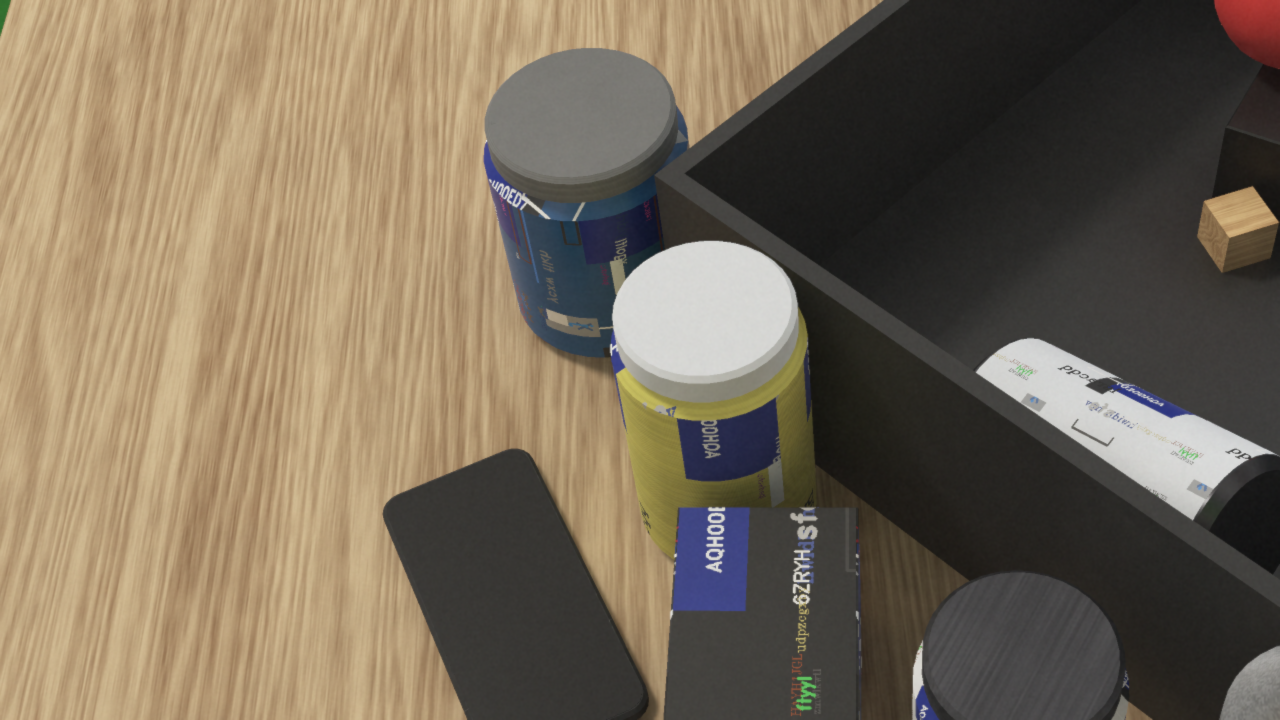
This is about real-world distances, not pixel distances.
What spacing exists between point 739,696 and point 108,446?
0.34 metres

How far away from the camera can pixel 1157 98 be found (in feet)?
2.93

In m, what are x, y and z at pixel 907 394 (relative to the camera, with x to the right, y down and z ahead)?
(0.099, 0.013, 0.689)

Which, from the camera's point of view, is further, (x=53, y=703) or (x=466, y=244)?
(x=466, y=244)

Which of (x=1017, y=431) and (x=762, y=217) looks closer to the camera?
(x=1017, y=431)

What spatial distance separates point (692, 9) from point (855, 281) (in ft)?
0.69

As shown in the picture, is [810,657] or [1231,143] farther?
[1231,143]

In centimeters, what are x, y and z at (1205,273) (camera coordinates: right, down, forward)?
(25.0, -3.8, 82.5)

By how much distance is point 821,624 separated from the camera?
0.65 m

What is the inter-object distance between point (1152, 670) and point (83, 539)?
1.462ft

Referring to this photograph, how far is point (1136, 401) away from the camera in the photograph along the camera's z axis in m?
0.69

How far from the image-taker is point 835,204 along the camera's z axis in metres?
0.83

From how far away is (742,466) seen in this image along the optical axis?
69.6 centimetres

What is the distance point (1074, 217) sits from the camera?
853 mm

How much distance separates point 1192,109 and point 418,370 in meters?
0.39

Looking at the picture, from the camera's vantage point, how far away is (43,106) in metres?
0.98

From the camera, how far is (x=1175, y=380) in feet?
2.59
